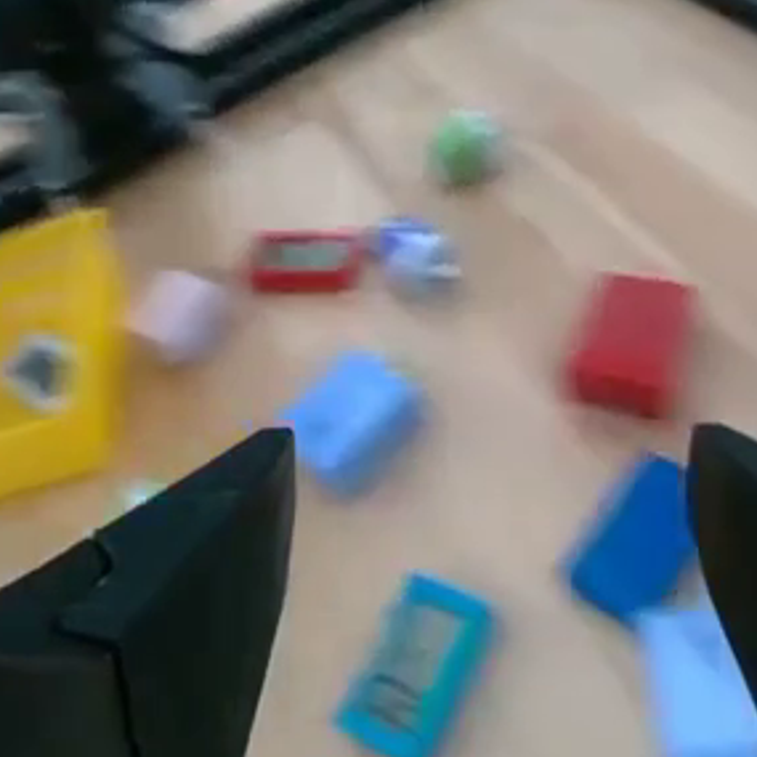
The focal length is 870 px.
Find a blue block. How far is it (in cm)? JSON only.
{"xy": [354, 418], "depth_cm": 37.8}
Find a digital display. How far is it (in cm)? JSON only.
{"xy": [426, 633], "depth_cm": 32.4}
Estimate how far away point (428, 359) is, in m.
0.424
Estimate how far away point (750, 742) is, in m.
0.257
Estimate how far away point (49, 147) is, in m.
0.606
